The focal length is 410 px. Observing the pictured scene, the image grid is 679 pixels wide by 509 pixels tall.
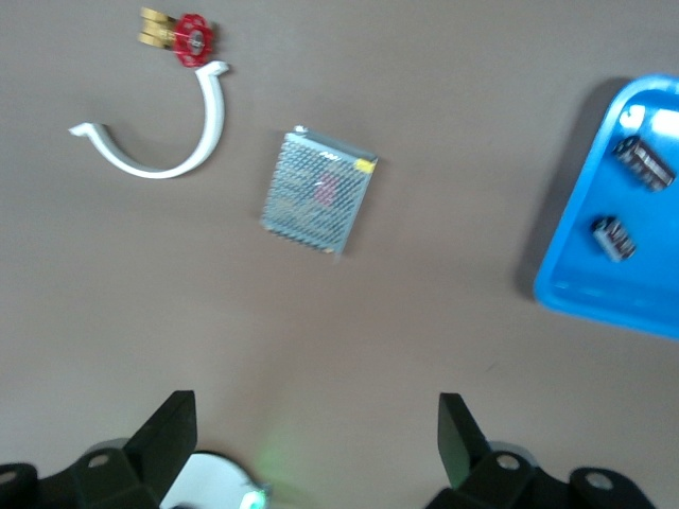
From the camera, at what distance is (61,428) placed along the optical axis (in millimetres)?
677

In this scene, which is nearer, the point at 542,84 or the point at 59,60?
the point at 542,84

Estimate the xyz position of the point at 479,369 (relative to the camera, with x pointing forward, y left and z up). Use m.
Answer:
(0.563, -0.187, -0.152)

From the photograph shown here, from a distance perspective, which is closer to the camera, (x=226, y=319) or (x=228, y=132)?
(x=228, y=132)

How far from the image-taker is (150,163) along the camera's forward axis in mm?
503

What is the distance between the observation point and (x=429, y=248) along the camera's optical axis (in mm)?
508

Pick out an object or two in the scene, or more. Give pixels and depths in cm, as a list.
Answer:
- tray (594, 298): 50.0 cm
- capacitors (645, 161): 42.2 cm

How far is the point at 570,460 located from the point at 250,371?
489mm

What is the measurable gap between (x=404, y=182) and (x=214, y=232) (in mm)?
247

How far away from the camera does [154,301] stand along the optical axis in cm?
57.2

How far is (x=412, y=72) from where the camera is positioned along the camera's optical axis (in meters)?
0.441

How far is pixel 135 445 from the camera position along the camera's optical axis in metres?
0.115

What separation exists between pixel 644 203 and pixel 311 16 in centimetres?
42.4

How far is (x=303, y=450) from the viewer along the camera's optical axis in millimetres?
643

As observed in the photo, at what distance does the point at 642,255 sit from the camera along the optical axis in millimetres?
485

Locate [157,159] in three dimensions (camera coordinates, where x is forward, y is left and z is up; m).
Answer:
(0.500, 0.227, 0.122)

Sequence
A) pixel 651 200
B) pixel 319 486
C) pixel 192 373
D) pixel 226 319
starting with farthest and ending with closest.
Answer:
pixel 319 486 > pixel 192 373 > pixel 226 319 > pixel 651 200

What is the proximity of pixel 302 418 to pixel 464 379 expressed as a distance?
0.807 ft
